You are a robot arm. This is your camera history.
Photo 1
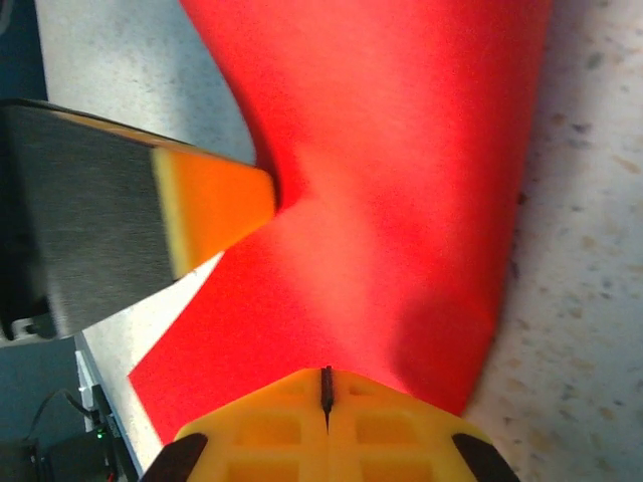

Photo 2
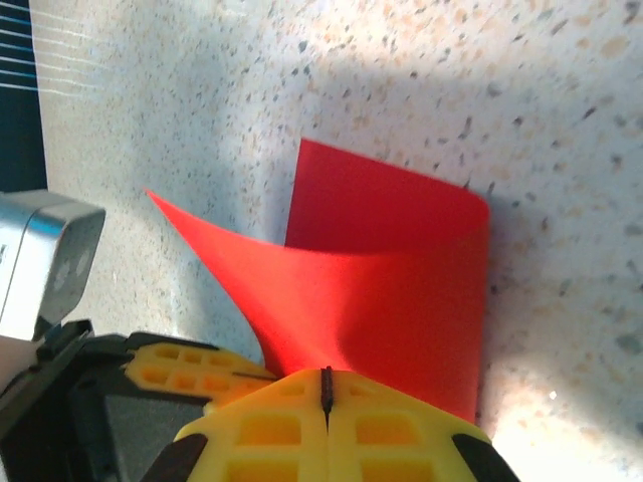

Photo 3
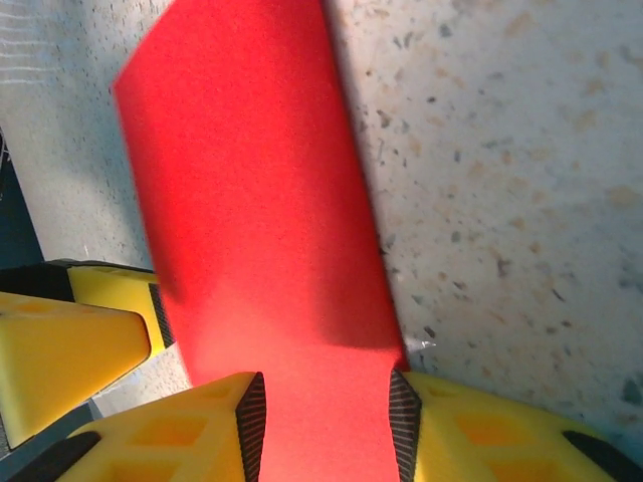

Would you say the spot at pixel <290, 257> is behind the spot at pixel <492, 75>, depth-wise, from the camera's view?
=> yes
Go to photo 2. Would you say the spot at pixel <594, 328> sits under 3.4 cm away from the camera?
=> no
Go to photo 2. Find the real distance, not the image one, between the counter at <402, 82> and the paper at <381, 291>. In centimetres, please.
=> approximately 6.2 cm
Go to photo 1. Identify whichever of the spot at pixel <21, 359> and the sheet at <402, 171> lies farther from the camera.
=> the spot at pixel <21, 359>
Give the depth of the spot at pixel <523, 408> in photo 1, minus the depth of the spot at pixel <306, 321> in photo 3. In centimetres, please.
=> -3.4 cm
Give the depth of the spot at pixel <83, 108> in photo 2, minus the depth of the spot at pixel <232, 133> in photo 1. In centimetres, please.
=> 23.7 cm
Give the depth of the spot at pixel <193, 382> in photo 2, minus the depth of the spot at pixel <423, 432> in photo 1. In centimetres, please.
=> 8.9 cm
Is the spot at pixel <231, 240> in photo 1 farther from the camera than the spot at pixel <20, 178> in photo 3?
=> no
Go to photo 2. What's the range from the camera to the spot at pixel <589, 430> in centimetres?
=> approximately 8.6 cm
